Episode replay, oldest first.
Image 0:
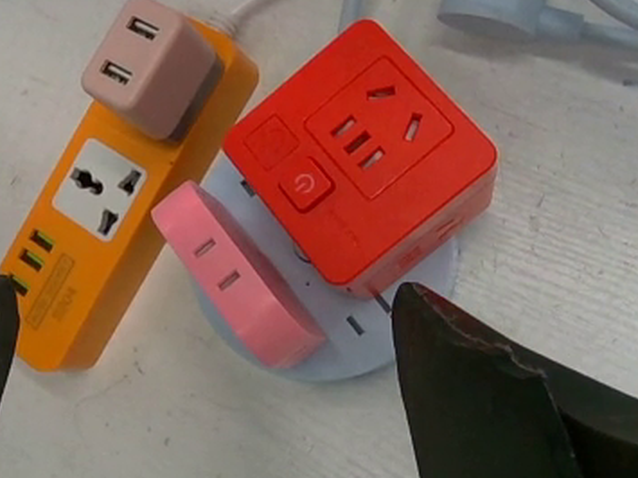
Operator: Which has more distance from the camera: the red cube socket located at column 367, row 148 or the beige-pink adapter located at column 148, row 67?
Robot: The beige-pink adapter.
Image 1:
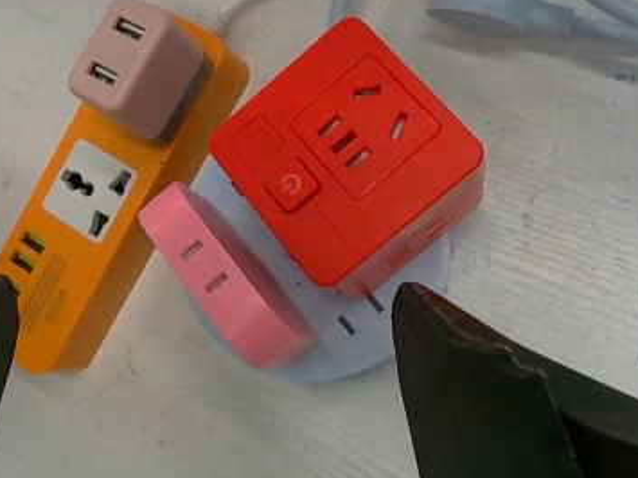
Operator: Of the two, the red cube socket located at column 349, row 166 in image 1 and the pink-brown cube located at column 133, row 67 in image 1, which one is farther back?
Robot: The pink-brown cube.
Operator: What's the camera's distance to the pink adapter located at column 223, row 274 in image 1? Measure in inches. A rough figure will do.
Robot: 8 inches.
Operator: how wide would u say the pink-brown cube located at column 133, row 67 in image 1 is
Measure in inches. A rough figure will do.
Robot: 2 inches.
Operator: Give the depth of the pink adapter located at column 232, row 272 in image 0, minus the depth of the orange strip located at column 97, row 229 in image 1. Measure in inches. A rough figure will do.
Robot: -3 inches.
